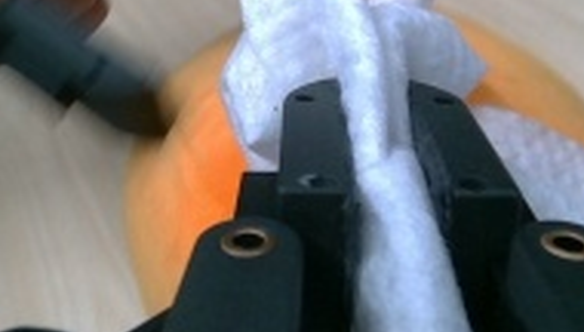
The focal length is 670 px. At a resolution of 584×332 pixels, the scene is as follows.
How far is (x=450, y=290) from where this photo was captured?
7.4 centimetres

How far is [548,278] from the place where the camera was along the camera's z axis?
0.062m

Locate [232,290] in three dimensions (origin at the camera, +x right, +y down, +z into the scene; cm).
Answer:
(-0.5, 1.1, 6.2)

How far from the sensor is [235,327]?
0.058 meters

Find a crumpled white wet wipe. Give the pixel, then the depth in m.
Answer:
(342, 47), 0.103 m

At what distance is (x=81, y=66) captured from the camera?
4.98 inches

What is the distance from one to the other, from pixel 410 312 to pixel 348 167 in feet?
0.059

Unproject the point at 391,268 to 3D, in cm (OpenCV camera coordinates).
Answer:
(1.1, 1.1, 7.5)

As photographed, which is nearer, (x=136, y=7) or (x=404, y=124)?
(x=404, y=124)

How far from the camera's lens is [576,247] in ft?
0.223

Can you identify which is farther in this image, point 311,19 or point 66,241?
point 66,241

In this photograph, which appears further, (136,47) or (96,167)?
(136,47)

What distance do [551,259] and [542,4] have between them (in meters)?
0.247

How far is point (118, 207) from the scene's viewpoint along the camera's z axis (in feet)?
0.941

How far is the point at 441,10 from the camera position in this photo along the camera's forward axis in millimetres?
303

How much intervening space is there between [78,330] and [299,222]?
0.203 metres

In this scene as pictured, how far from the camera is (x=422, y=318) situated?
71mm

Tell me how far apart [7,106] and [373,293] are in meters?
0.338
